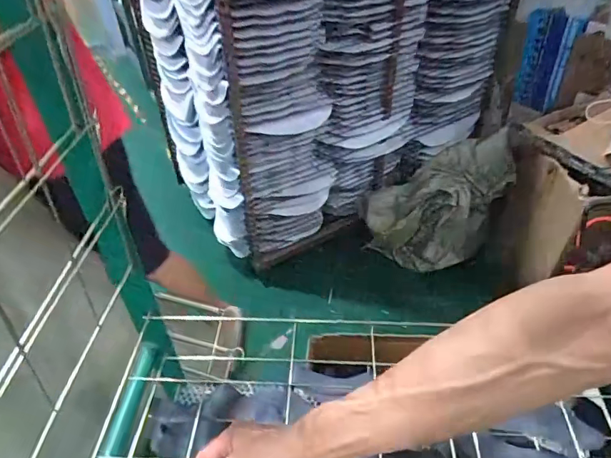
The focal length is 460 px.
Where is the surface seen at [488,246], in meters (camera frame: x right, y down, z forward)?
(0.720, 0.069, 1.793)

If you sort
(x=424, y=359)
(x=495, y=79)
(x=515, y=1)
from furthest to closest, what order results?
(x=495, y=79)
(x=515, y=1)
(x=424, y=359)

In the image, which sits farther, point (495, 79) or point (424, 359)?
point (495, 79)

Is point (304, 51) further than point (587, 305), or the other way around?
point (304, 51)

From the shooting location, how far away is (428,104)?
69.14 inches

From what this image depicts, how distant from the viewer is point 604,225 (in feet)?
3.980

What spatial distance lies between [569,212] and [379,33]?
91.9 cm

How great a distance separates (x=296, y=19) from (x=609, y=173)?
1.011 meters

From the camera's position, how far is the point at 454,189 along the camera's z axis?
1572 mm

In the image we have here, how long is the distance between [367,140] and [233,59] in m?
0.644

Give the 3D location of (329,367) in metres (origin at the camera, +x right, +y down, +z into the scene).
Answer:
(0.037, 0.212, 0.699)

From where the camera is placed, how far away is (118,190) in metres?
0.510

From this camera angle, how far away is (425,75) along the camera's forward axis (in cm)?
167.3

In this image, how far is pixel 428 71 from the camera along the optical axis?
5.447 feet

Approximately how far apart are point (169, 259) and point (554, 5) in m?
1.777

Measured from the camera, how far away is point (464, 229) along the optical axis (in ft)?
5.565

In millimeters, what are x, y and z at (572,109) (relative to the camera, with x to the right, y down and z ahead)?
(1019, -456, 1737)

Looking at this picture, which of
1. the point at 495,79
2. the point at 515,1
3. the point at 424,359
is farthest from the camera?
the point at 495,79

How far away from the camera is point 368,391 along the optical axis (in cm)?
38.7

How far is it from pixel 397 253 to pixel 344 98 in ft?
2.069

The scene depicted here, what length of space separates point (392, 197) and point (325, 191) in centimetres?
27.7

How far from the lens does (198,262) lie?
171.9cm

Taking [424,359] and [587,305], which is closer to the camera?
[587,305]
